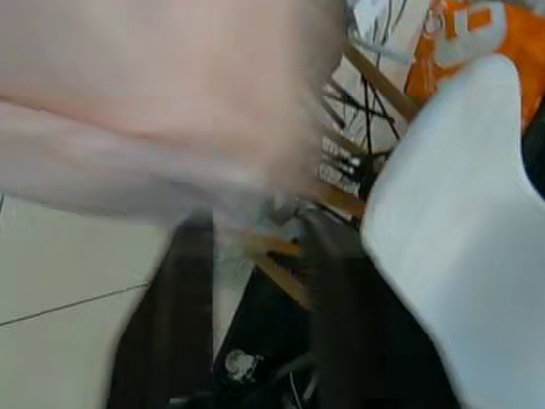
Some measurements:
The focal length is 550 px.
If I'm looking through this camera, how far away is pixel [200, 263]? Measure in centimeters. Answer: Around 8.8 centimeters.
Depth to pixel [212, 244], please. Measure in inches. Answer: Around 3.7 inches.
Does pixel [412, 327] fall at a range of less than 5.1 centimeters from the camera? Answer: No.
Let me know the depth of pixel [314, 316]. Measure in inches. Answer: Around 3.6 inches.
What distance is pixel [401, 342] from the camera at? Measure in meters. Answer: Around 0.083 meters.
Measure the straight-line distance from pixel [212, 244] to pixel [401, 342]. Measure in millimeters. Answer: Around 33 millimeters.
